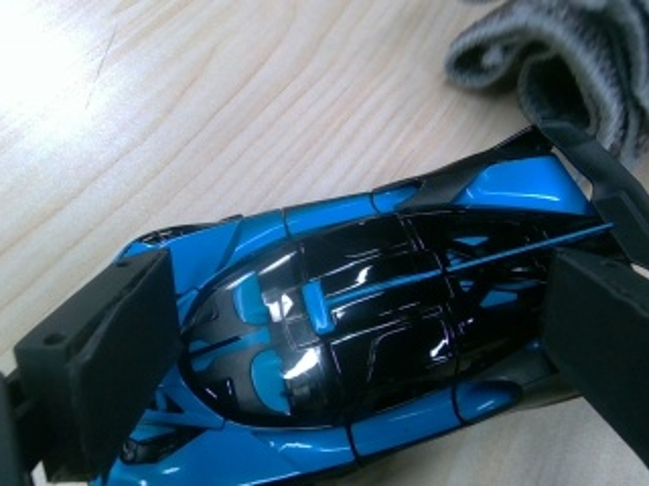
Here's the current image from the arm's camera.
Q1. Report the depth value at the glossy blue-and-black toy race car located at (362, 325). (in meters)
A1. Measured from the camera, the glossy blue-and-black toy race car located at (362, 325) is 0.092 metres away.

Q2. How far is pixel (297, 300) from where the picture was taken? (in meters)
A2. Pixel (297, 300) lies at roughly 0.096 metres from the camera.

Q3. how far is pixel (554, 325) from the glossy blue-and-black toy race car located at (362, 325) in real life
(in meters)
A3. The distance separating the glossy blue-and-black toy race car located at (362, 325) and pixel (554, 325) is roughly 0.037 metres.

Q4. Determine the distance from pixel (538, 138) to pixel (1, 318). (in meters)
A4. The straight-line distance between pixel (538, 138) and pixel (1, 318) is 0.157 metres.

Q5. Which is nearest the camera out of pixel (554, 325) and pixel (1, 318)?
A5. In the depth comparison of pixel (554, 325) and pixel (1, 318), the closer one is pixel (554, 325).

Q6. What is the distance between pixel (443, 337) and pixel (297, 300), measured point to point? (in meters)
A6. Straight-line distance, pixel (443, 337) to pixel (297, 300): 0.032 metres.

Q7. How much farther from the camera is pixel (552, 345) than pixel (71, 331)? (in meters)
A7. Relative to pixel (71, 331), pixel (552, 345) is further back by 0.032 metres.

